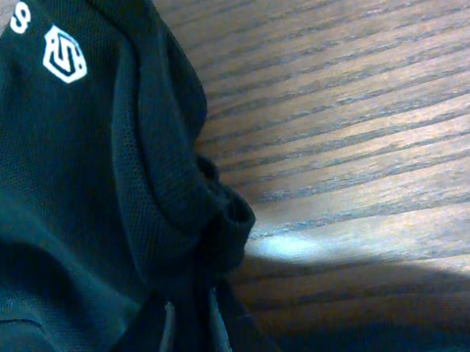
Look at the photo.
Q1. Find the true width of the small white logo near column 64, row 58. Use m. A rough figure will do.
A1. 0.02 meters.

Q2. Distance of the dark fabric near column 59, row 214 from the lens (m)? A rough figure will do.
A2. 0.11 meters.

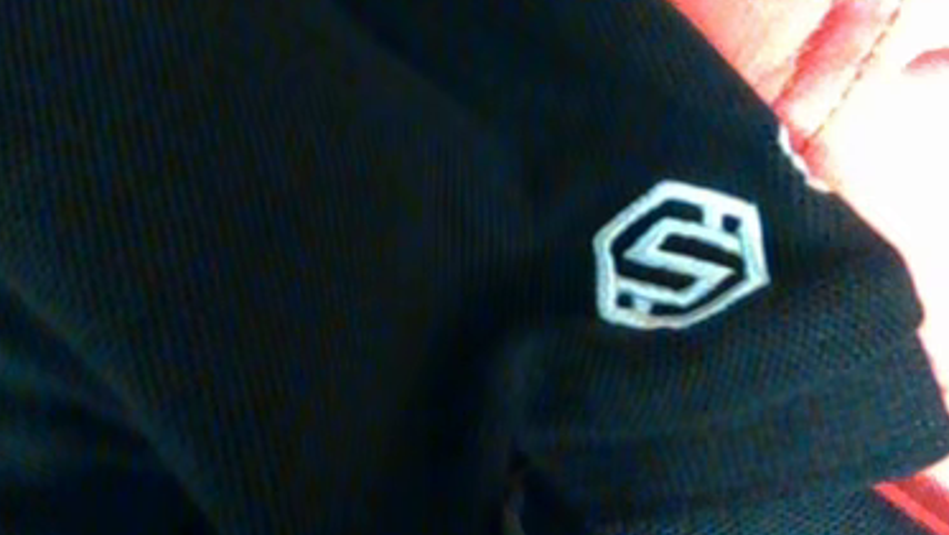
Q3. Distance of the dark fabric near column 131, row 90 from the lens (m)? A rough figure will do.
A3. 0.08 meters.

